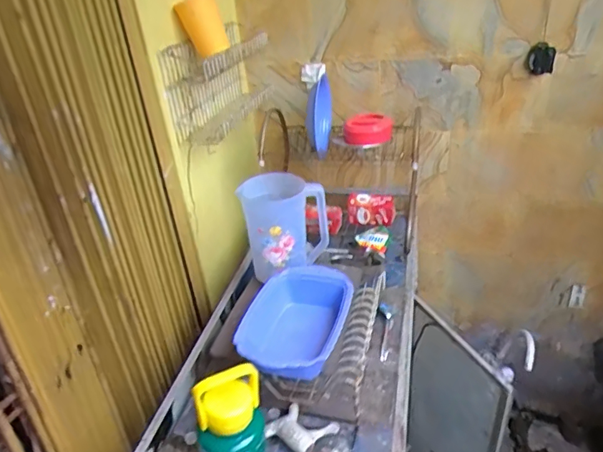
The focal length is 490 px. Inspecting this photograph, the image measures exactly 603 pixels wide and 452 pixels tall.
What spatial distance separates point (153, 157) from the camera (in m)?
1.028

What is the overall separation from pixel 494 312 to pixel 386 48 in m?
0.925

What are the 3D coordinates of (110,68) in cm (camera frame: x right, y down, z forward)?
(-34.5, -28.5, 88.3)

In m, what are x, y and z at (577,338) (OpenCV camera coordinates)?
(0.907, 0.371, 1.607)

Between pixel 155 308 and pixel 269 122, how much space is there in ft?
1.858

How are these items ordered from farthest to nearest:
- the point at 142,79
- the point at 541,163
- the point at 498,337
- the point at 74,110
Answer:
the point at 498,337 > the point at 541,163 > the point at 142,79 > the point at 74,110

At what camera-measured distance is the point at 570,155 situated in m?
1.303

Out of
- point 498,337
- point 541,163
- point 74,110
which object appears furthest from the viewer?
point 498,337

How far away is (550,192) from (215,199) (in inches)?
36.78

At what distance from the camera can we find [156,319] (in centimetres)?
108.9

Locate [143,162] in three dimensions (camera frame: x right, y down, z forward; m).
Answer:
(-0.324, -0.130, 1.004)

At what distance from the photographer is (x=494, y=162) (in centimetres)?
138.6

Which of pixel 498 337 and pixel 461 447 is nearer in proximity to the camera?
pixel 461 447

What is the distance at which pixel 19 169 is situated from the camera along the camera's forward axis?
69.2cm

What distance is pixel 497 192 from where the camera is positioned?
4.684ft

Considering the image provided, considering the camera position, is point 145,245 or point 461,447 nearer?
point 145,245

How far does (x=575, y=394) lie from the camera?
1.685 meters

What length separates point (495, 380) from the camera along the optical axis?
1.001 m

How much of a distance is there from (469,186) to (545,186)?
0.666ft

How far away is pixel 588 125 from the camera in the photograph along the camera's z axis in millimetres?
1250

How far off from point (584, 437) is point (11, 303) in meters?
1.792

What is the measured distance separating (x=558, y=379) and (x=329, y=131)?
3.856 feet

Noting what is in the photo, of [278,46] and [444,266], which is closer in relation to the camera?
[278,46]
